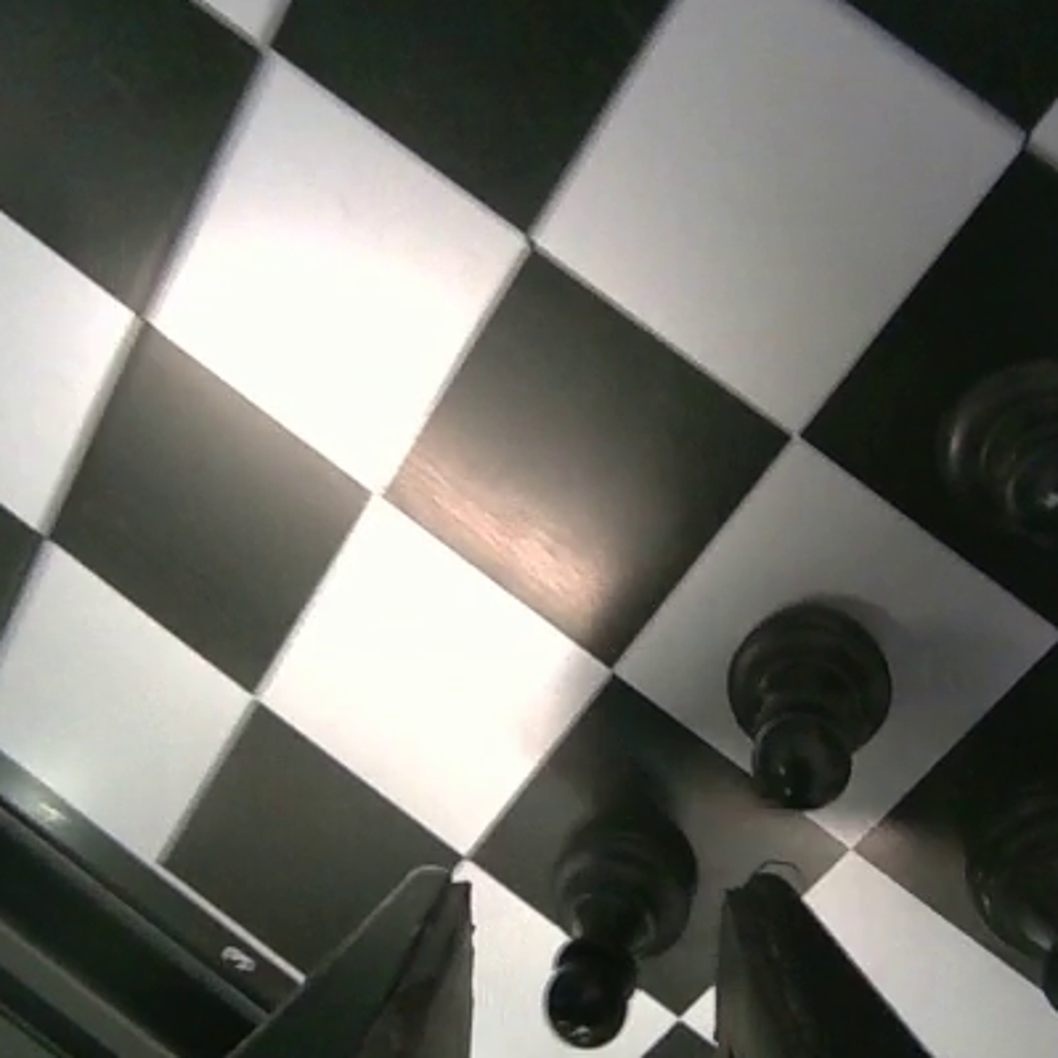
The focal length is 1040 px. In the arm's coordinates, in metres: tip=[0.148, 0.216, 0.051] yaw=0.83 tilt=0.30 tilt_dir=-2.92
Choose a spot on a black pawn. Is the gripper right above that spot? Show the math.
Black pawn: at (807, 677)
Spot straight below the gripper: (645, 832)
Gap right in the image: about 0.016 m
Gap up in the image: about 0.023 m
Image right, in the arm's axes = (cos(yaw), sin(yaw)) = (cos(0.83), sin(0.83)) = (0.675, 0.738)
Image up, in the arm's axes = (-sin(yaw), cos(yaw)) = (-0.738, 0.675)
Move = gap right * image right + gap up * image up = 0.016 * (0.675, 0.738) + 0.023 * (-0.738, 0.675) = (-0.006, 0.027) m
Target = tip + move = (0.148, 0.216) + (-0.006, 0.027) = (0.142, 0.243) m
Distance to move = sqrt((-0.006)^2 + 0.027^2) = 0.028 m
Lined up (within 0.02 m)? 0.028 >= 0.02, so no
